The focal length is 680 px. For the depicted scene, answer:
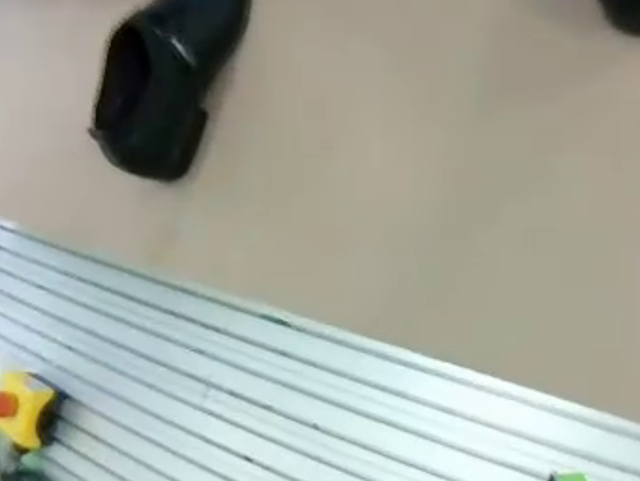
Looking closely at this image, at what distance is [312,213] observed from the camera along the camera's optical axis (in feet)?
1.853

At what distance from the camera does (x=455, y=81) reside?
0.531m

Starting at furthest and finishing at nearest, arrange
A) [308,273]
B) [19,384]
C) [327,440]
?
[19,384] → [327,440] → [308,273]

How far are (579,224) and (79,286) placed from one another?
643mm

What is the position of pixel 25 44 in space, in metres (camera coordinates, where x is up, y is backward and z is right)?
(0.260, -0.812, -0.384)

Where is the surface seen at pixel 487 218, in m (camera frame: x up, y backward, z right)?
(0.017, -0.497, 0.124)

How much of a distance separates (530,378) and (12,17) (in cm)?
80.1

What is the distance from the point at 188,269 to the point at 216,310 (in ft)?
0.495

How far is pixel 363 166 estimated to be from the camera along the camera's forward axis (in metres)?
0.552

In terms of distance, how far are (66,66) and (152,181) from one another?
0.751 feet

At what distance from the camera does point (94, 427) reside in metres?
0.804

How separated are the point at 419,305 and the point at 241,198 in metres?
0.192

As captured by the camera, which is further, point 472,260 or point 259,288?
point 259,288

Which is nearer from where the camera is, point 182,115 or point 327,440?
point 182,115

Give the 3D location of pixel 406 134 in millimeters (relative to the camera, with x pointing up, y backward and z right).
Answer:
(86, -541, 68)

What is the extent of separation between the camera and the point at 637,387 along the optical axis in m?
0.423

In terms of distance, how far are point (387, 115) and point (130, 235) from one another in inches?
10.92

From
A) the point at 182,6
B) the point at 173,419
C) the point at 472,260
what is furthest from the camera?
the point at 173,419

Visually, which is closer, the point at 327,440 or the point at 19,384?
the point at 327,440

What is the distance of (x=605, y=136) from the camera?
0.468 metres

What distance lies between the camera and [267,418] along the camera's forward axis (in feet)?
2.286

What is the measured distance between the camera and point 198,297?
30.24 inches

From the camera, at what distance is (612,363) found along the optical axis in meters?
0.434
